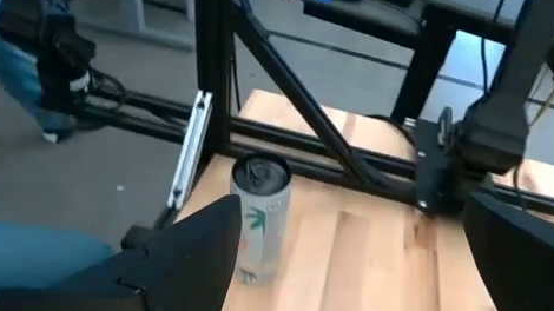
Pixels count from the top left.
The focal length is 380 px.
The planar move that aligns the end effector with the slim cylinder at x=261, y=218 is 6.5 cm to the left and 13.0 cm down.
